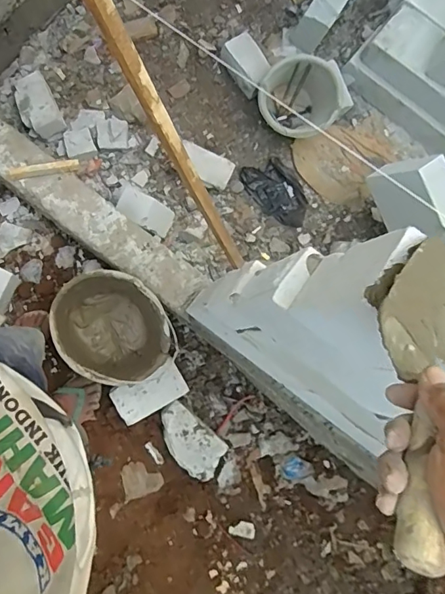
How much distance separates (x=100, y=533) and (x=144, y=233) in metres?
0.846

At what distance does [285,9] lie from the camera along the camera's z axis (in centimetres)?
174.7

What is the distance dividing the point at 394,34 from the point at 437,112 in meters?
0.300

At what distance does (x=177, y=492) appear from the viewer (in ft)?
4.679

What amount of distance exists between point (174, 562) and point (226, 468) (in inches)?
11.41

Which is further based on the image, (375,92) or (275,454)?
(375,92)

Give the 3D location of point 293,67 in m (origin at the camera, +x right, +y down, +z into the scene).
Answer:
(0.223, -0.779, 1.567)

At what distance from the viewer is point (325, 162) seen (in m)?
1.736

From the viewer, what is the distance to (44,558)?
34.3 cm

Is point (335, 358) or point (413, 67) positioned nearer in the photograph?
point (335, 358)

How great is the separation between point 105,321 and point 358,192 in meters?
1.004

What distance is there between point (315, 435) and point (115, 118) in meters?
1.214

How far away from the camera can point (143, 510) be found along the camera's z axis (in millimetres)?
1394

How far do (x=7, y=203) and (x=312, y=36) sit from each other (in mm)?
1240

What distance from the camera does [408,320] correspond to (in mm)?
463

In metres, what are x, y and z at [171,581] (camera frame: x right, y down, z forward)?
(-0.165, 0.773, 1.397)

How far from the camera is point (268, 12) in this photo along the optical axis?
1.741 meters

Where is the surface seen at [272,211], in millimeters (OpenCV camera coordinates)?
(158, -318, 1703)

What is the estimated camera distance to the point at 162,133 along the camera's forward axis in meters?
0.641

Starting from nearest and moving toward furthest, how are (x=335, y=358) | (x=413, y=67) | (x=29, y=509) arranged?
(x=29, y=509) < (x=335, y=358) < (x=413, y=67)

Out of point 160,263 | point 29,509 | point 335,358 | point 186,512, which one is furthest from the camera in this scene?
point 186,512

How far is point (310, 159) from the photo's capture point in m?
1.729

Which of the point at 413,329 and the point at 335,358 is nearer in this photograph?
the point at 413,329
